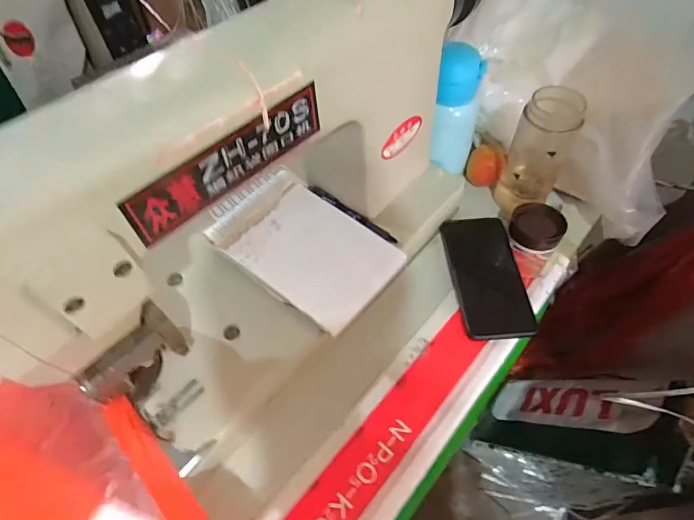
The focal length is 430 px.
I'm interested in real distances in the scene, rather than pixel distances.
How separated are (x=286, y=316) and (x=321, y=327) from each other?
4.0 cm

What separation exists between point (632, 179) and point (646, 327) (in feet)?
1.58

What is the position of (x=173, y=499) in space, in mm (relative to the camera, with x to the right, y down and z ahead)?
(-144, 199, 353)

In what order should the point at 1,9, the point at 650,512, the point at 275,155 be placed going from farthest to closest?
the point at 1,9, the point at 650,512, the point at 275,155

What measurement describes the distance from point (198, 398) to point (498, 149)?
483mm

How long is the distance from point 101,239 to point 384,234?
0.986 feet

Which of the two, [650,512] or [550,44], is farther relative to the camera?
[650,512]

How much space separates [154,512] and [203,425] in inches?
2.90

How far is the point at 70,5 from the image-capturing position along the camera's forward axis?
1243 mm

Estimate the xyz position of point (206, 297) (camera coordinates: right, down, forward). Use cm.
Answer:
(-15.1, 4.1, 45.7)

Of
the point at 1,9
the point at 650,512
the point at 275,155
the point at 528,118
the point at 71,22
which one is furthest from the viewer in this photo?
the point at 71,22

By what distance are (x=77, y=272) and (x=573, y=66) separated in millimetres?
670

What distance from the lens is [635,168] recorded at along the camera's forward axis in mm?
535

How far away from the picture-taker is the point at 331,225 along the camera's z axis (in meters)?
0.50

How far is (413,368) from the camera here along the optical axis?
1.494 feet

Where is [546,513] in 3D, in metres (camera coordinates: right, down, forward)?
(0.445, 0.565, 0.948)

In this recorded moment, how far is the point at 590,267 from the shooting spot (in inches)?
39.32

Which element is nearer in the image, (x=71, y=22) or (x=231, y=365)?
(x=231, y=365)

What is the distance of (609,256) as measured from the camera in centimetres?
94.7

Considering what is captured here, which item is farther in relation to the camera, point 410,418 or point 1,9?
point 1,9

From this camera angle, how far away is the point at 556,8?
0.61 m

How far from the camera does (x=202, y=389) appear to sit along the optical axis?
1.323ft

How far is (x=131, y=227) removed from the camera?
0.27 meters
